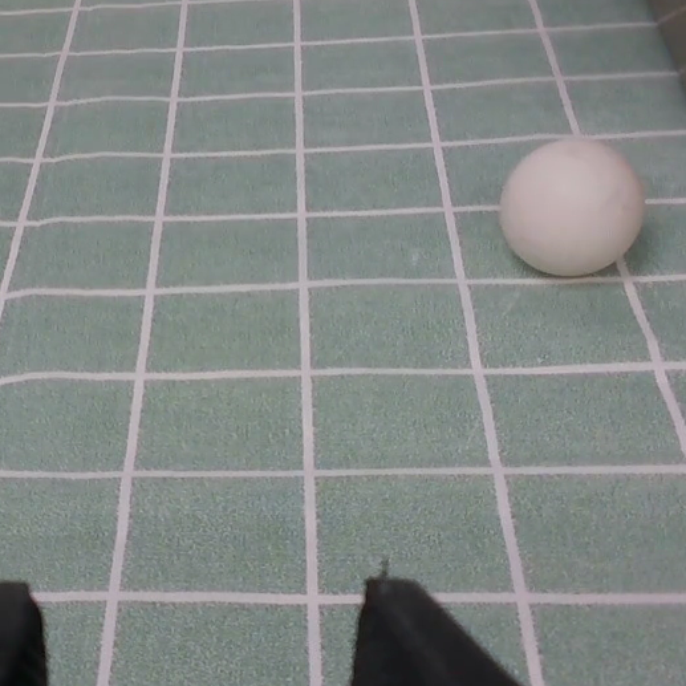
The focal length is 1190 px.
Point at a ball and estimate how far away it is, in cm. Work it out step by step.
Location: (571, 205)
Edges: (571, 138), (571, 276)
Size in pixels = 276 - 138 = 138 px
Actual size ≈ 4.1 cm
Depth = focal length * actual size / size in pixels = 1190 * 4.1 / 138 = 35.4 cm
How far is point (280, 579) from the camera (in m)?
0.292
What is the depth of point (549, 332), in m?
0.349
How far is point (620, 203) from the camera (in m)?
0.346
